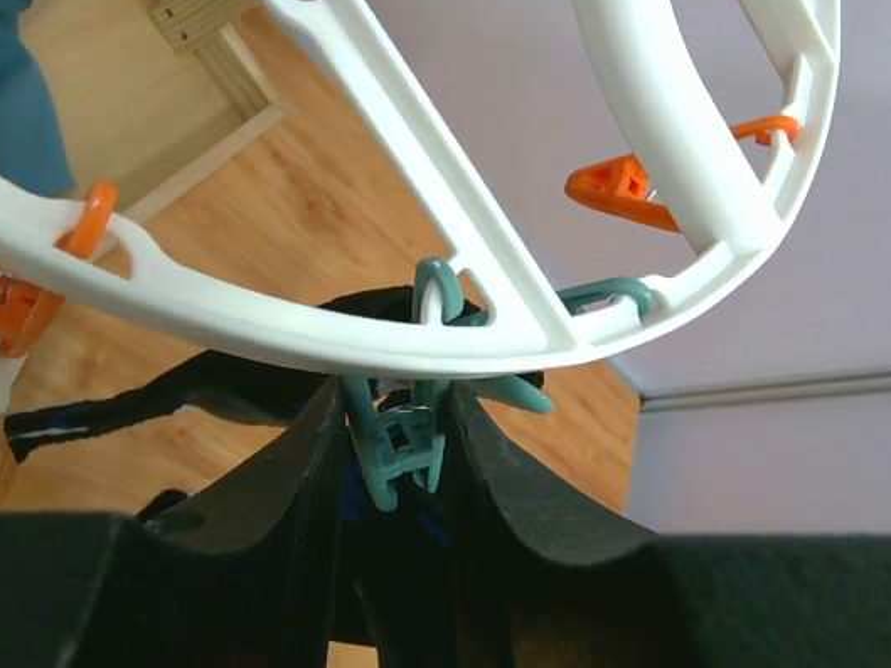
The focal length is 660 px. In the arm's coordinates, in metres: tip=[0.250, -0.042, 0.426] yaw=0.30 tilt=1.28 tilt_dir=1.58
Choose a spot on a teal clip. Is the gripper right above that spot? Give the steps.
Teal clip: pixel (393, 465)
Going straight down, the gripper lands at: (395, 399)
Offset right in the picture ≈ -0.003 m
Offset up in the picture ≈ -0.015 m
Picture right, in the arm's axes = (cos(yaw), sin(yaw)) = (cos(0.30), sin(0.30)) = (0.955, 0.296)
Picture up, in the arm's axes = (-sin(yaw), cos(yaw)) = (-0.296, 0.955)
Move = offset right × picture right + offset up × picture up = -0.003 × (0.955, 0.296) + (-0.015) × (-0.296, 0.955) = (0.002, -0.015) m
Target = tip + move = (0.250, -0.042) + (0.002, -0.015) = (0.252, -0.057) m
Distance to move = √(0.002² + (-0.015)²) = 0.015 m
Lined up (within 0.02 m)? 0.015 < 0.02, so yes
